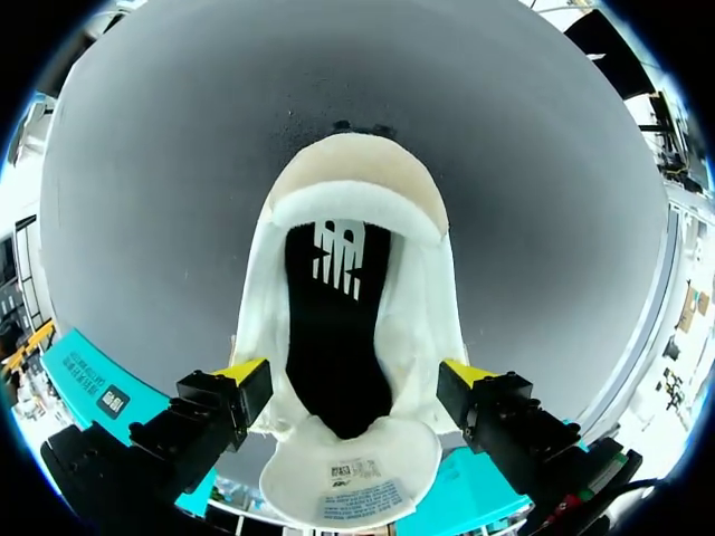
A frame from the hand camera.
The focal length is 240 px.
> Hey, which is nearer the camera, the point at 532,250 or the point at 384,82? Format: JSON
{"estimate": "point at 384,82"}
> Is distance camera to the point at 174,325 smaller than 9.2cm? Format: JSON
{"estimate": false}
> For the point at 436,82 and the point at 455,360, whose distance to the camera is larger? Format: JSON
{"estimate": "point at 436,82"}
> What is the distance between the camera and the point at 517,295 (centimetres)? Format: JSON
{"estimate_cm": 19.0}
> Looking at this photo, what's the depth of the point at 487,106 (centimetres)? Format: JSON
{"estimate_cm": 13.6}
